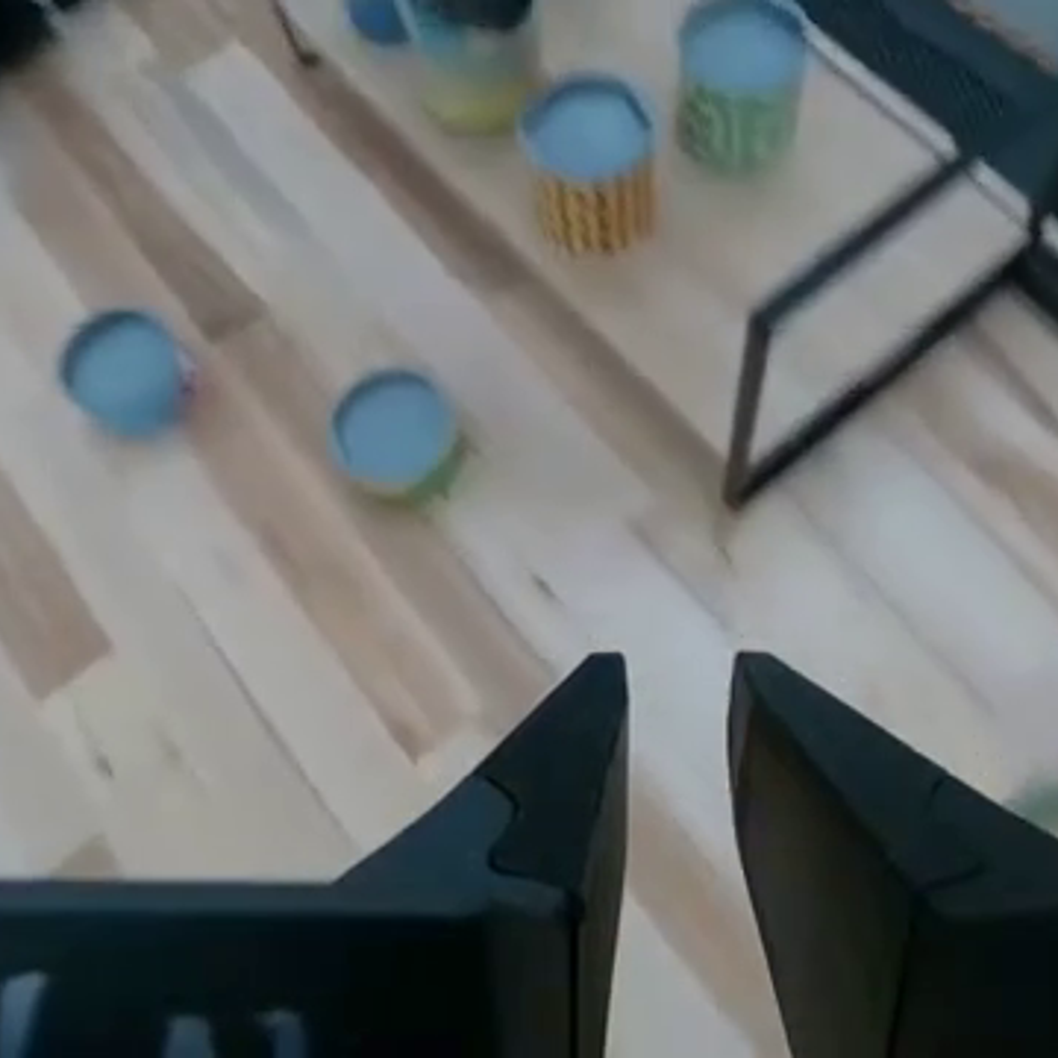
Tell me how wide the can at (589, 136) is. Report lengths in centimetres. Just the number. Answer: 5.6
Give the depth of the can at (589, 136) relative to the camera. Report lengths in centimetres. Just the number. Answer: 44.4
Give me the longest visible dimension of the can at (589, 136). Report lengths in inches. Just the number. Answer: 3.3
